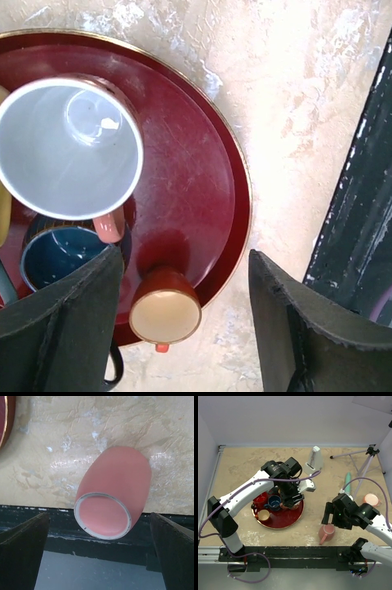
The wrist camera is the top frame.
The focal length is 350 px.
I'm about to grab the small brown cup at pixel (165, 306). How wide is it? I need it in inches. Probably around 2.6 inches.
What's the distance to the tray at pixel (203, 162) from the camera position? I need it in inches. About 12.3 inches from the camera.
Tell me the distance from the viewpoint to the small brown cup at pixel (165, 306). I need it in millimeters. Looks like 308 millimeters.
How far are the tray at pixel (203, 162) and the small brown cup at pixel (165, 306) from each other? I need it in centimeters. Around 13.1 centimeters.
